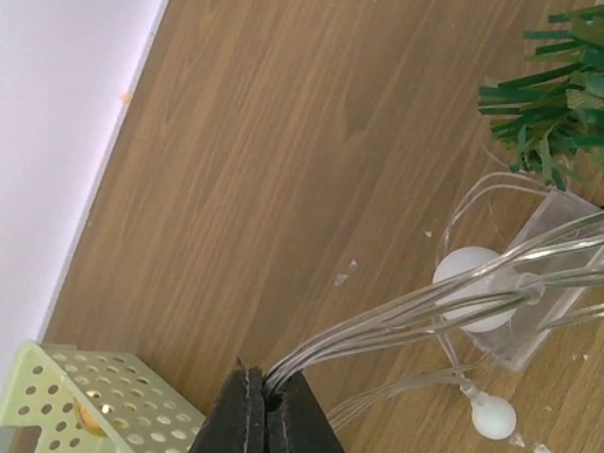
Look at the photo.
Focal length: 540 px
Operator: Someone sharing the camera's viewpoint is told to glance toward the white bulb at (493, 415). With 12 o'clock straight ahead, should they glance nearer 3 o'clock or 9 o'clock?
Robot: 3 o'clock
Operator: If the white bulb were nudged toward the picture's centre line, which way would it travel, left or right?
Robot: left
